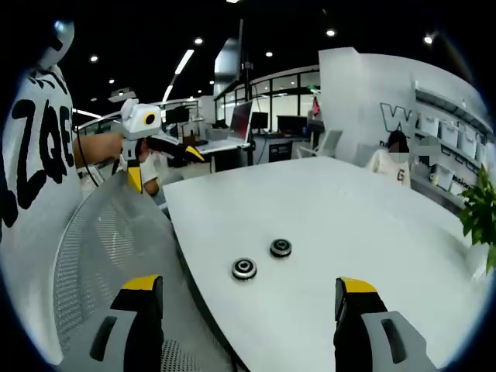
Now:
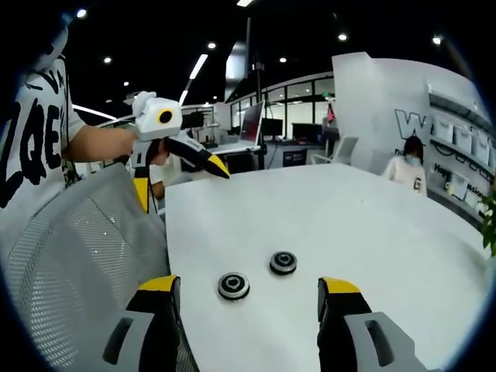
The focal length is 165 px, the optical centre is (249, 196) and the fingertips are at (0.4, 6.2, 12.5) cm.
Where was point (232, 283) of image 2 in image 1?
[243, 266]
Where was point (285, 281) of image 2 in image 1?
[284, 263]
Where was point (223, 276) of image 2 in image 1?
[236, 260]
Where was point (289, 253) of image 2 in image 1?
[285, 240]
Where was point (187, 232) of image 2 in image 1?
[193, 225]
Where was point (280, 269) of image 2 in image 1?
[279, 253]
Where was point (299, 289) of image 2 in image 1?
[296, 270]
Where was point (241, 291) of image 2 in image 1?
[250, 272]
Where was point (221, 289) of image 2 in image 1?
[234, 271]
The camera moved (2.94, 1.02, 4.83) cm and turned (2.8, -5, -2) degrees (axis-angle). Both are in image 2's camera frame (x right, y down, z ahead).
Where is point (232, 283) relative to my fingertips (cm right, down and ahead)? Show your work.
Match in image 1: (243, 266)
Lens distortion: small
Without the rotation = (243, 266) rotated by (-2.8, 5, 2) degrees = (255, 276)
Parallax in x = 255 - 232 = 23 px
Pixels from centre = 255 - 249 = 6 px
Depth = (focal length · move right - pixels from centre · move ahead) / parallax = (165 · 2.94 - 6 · 4.83) / 23 = (485.1 - 28.98) / 23 = 456.12 / 23 = 19.8 cm
Right of the camera ≈ -2.4 cm
Down from the camera ≈ 11.6 cm
From the fingertips = (right, down, depth) - fingertips = (-2.4, 11.6, 19.8) - (0.4, 6.2, 12.5) = (-2.8, 5.4, 7.3) cm
Between the fingers? no
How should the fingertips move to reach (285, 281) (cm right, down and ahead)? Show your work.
Match in image 1: (284, 263)
Lens distortion: too large to triangulate
Estimated depth ≈ 21.3 cm
Right of the camera ≈ 5.2 cm
Down from the camera ≈ 12.4 cm
From the fingertips = (right, down, depth) - fingertips = (5.2, 12.4, 21.3) - (0.4, 6.2, 12.5) = (4.8, 6.2, 8.8) cm
Between the fingers? no
